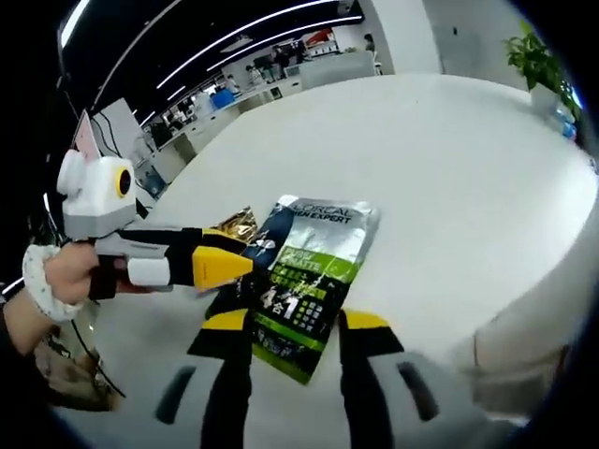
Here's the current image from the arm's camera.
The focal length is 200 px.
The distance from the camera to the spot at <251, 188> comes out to 278mm.
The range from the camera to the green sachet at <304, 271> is 152mm.
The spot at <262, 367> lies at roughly 109mm from the camera.
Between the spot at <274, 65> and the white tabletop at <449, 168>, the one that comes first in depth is the white tabletop at <449, 168>.
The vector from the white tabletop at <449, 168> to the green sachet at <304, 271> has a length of 195mm.
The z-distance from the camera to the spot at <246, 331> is 84mm.
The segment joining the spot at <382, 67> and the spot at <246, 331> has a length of 3117mm.
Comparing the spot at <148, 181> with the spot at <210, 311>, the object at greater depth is the spot at <148, 181>.
